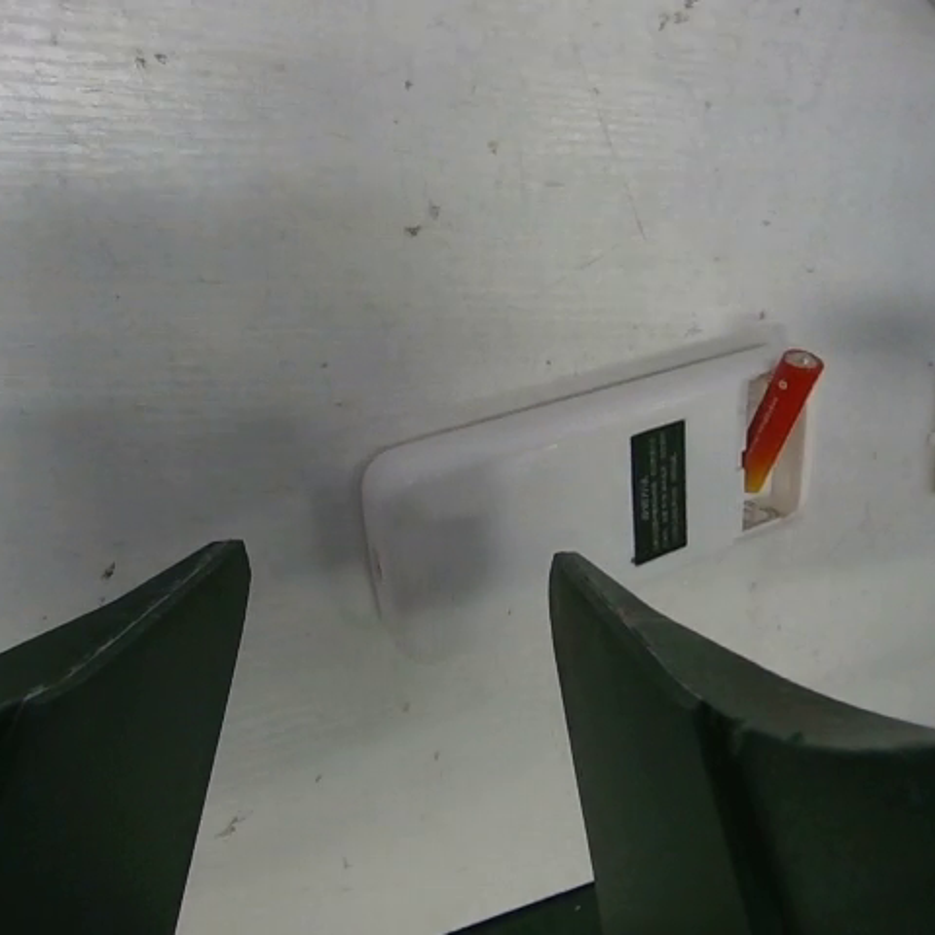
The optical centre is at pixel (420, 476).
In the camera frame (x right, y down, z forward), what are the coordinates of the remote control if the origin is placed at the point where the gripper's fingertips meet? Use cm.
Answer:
(3.4, -1.5, 3.1)
